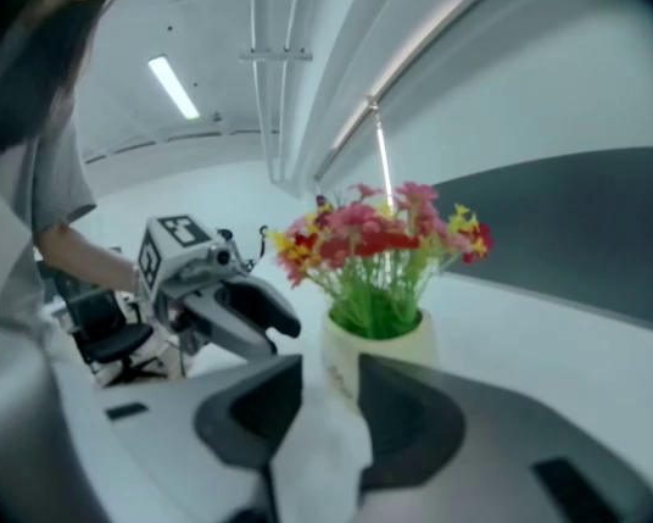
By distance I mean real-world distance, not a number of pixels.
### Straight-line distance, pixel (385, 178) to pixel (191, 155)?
378 cm

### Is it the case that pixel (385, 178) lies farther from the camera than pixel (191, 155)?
no

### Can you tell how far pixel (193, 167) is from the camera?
284 cm

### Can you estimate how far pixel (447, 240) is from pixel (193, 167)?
418 cm

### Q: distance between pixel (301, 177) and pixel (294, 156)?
56 cm

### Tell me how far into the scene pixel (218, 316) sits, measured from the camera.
14 cm

